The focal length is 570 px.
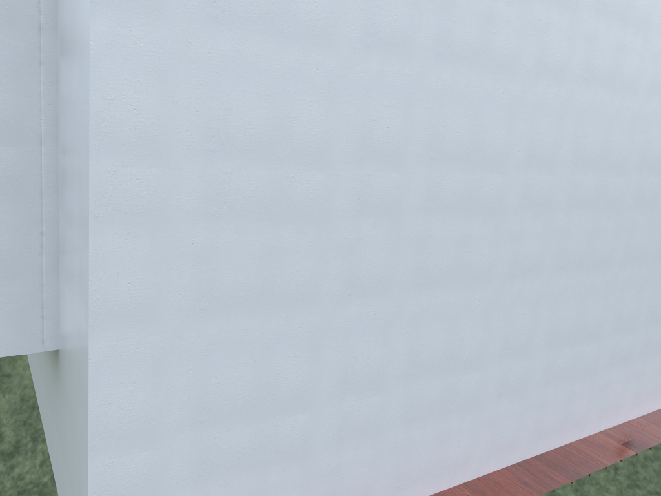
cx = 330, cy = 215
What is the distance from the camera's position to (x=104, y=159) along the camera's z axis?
166cm

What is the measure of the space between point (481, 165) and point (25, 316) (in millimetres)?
1976

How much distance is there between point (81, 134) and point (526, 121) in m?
1.85

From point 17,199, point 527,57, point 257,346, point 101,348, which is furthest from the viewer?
point 527,57

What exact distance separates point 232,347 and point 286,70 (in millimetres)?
966

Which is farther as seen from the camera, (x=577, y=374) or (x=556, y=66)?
(x=577, y=374)

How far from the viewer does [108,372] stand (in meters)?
1.78

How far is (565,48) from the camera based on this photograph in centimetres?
263

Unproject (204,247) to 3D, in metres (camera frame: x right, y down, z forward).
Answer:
(-0.41, 0.10, 1.87)

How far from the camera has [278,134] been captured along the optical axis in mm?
1942

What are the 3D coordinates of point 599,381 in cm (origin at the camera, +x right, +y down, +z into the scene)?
(154, 95, 328)

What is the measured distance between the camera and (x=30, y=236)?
2228 millimetres

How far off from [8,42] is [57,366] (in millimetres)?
1310

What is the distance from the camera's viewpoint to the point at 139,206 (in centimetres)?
174

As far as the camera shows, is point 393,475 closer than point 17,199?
No

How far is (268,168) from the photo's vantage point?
1.94 m

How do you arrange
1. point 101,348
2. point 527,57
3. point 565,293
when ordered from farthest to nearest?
point 565,293
point 527,57
point 101,348

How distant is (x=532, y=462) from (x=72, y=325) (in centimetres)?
239

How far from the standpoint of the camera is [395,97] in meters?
2.17

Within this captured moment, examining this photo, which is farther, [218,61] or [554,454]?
[554,454]

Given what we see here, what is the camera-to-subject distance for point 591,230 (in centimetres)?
299

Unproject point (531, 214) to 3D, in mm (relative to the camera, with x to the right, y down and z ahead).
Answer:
(953, -6, 2710)

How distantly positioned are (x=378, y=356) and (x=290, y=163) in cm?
91
